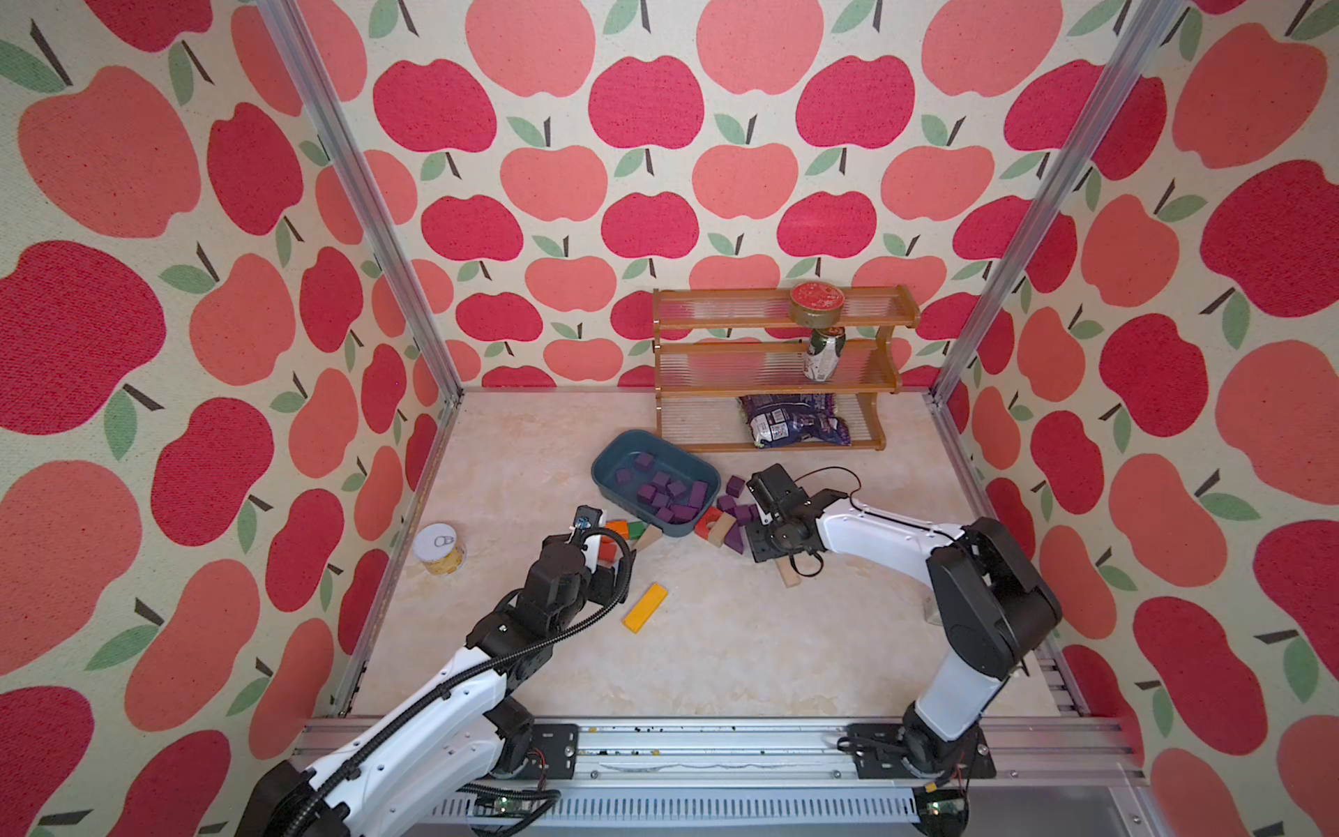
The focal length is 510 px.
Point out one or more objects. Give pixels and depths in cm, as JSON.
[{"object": "teal plastic storage bin", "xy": [648, 478], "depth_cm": 104.7}, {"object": "wooden three-tier shelf", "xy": [737, 369], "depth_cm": 121.7}, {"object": "purple snack bag", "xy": [773, 418], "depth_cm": 107.7}, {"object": "aluminium base rail", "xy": [602, 775], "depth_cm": 75.0}, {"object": "yellow long block", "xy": [648, 604], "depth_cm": 89.6}, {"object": "yellow tin can", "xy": [439, 547], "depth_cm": 90.8}]
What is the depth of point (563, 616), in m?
0.65
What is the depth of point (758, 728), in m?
0.79
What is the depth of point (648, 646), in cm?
86.3
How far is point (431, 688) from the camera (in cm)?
52.3
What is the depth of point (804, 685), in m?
0.82
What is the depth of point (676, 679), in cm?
82.4
